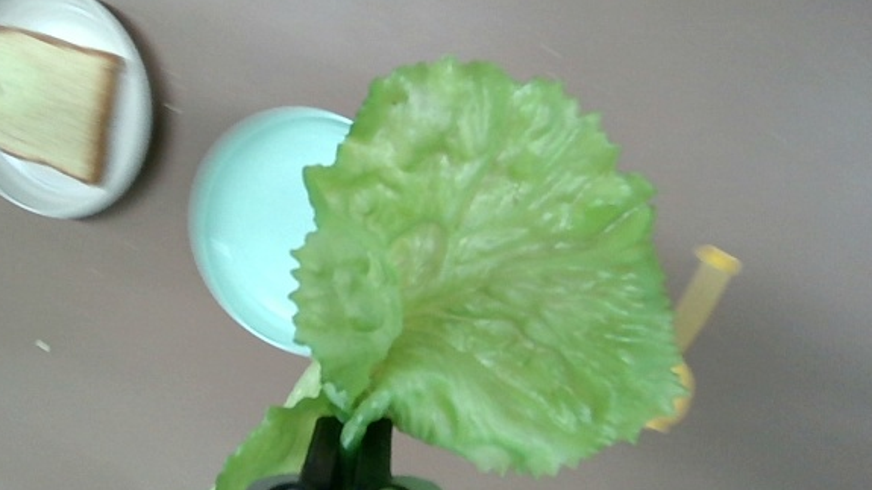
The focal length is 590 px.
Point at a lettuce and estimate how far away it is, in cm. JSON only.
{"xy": [490, 276], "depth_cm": 16.0}
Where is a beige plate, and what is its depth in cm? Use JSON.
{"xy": [137, 125], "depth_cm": 49.0}
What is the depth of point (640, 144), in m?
0.421
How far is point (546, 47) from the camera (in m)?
0.422
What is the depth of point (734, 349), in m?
0.431
